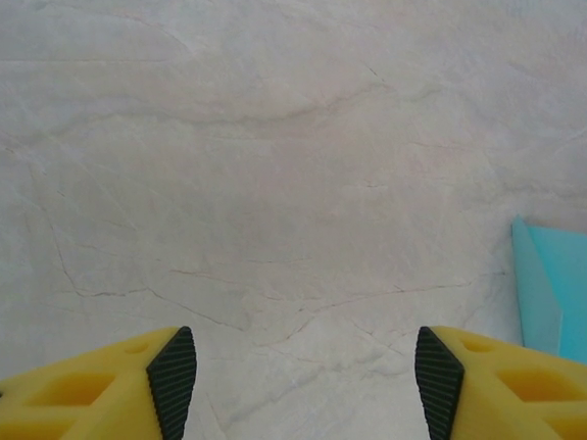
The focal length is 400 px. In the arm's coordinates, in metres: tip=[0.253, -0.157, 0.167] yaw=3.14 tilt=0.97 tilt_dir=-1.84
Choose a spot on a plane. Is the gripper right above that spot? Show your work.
Plane: pixel (568, 298)
Going straight down, the gripper lands at: (206, 377)
Error right in the picture ≈ 0.270 m
Error up in the picture ≈ 0.056 m
Picture right, in the arm's axes = (cos(yaw), sin(yaw)) = (cos(3.14), sin(3.14)) = (-1.000, 0.002)
Picture up, in the arm's axes = (-sin(yaw), cos(yaw)) = (-0.002, -1.000)
Move = error right × picture right + error up × picture up = 0.270 × (-1.000, 0.002) + 0.056 × (-0.002, -1.000) = (-0.270, -0.055) m
Goal = tip + move = (0.253, -0.157) + (-0.270, -0.055) = (-0.017, -0.212) m
Length of the move = √((-0.270)² + (-0.055)²) = 0.276 m
Lined up (within 0.02 m)? 0.276 ≥ 0.02, so no
